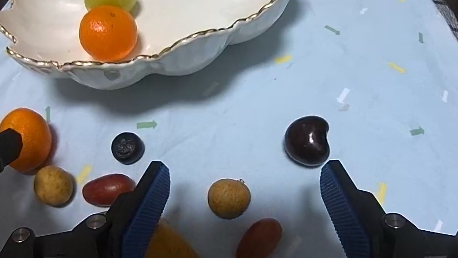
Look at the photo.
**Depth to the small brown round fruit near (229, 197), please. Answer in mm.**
139 mm

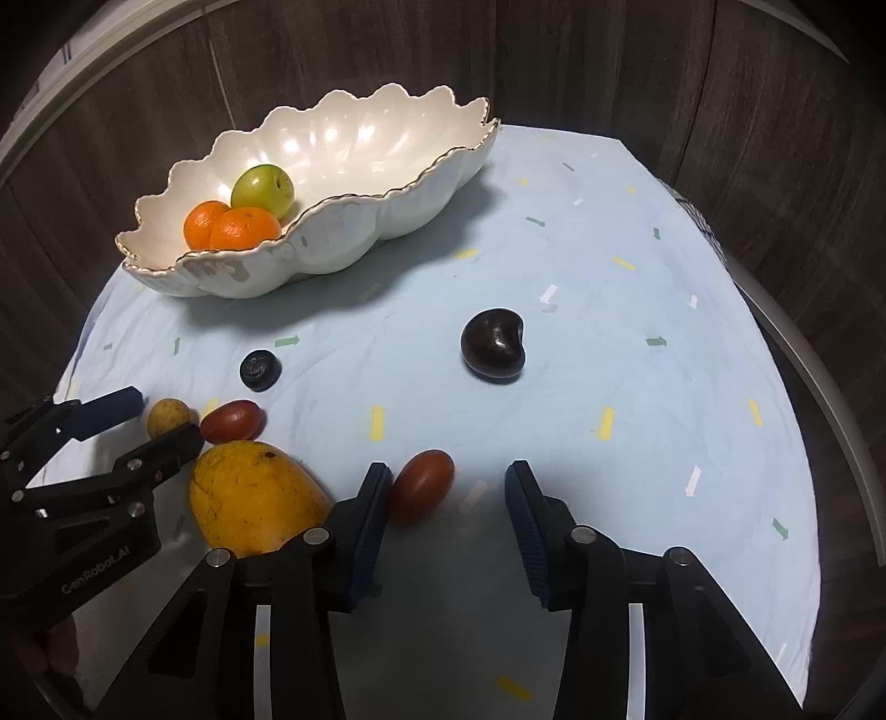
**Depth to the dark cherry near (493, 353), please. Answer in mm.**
135 mm

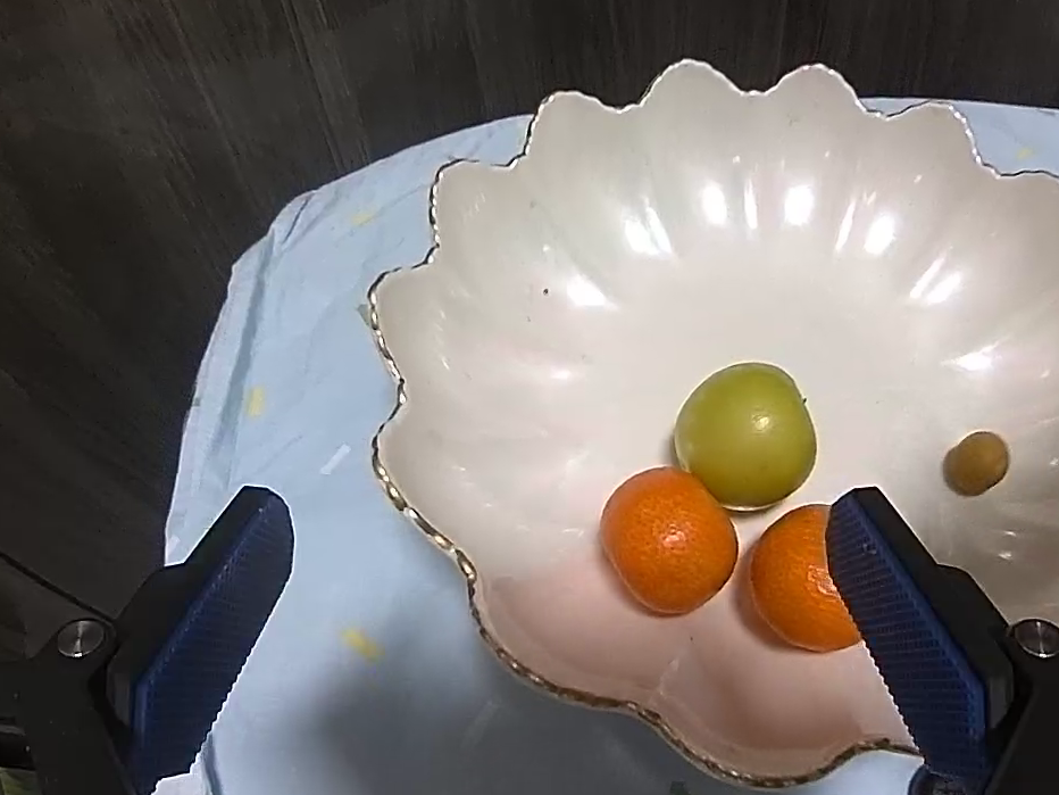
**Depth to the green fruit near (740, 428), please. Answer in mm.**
204 mm

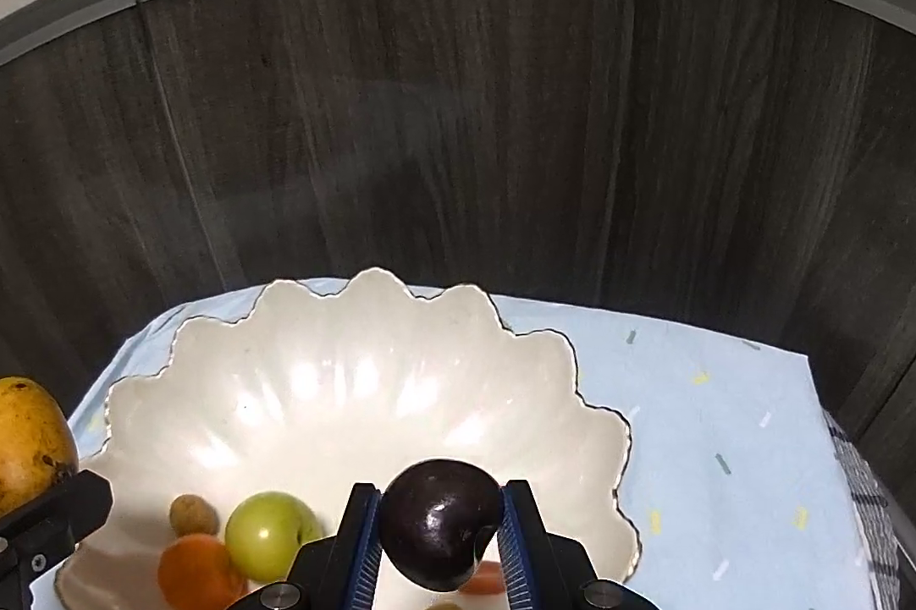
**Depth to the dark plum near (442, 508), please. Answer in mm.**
105 mm

